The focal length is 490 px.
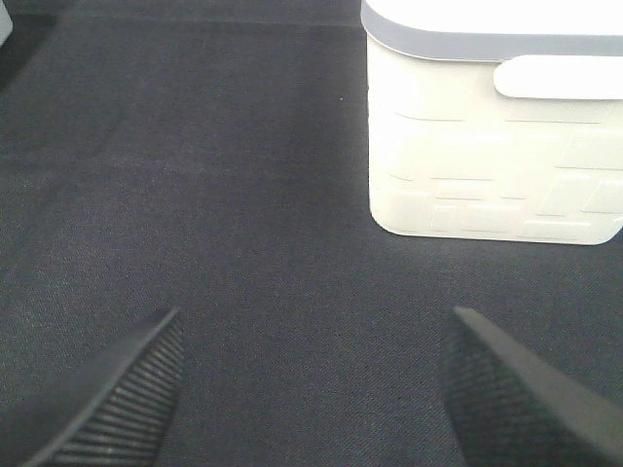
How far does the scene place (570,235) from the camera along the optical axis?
1.211 feet

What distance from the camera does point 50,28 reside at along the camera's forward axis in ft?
2.164

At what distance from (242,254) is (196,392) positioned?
0.113 metres

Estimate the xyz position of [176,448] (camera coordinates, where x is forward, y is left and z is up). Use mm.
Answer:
(300, 82, -142)

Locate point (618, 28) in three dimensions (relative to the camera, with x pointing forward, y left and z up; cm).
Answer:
(22.5, -14.0, 8.6)

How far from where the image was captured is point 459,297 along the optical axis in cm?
36.1

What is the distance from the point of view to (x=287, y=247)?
1.302 feet

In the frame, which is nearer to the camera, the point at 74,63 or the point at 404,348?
the point at 404,348

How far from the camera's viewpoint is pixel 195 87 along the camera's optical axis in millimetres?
551

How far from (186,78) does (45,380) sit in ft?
1.173

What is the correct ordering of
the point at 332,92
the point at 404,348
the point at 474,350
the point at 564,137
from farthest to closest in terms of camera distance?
the point at 332,92, the point at 404,348, the point at 564,137, the point at 474,350

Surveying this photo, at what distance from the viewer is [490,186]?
328 mm

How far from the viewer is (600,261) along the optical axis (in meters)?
0.378

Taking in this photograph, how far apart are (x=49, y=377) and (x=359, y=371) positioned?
210 mm

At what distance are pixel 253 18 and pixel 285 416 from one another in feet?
1.699

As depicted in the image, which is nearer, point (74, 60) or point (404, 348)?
point (404, 348)

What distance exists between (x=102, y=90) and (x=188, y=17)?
0.578ft

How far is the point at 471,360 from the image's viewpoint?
0.103 metres

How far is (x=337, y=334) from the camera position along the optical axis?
1.132 feet

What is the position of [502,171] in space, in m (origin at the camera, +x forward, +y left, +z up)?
(0.314, -0.122, 0.029)

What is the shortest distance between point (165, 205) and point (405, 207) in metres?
0.211

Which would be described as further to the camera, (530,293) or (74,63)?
(74,63)

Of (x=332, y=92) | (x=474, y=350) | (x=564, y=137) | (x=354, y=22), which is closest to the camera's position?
(x=474, y=350)
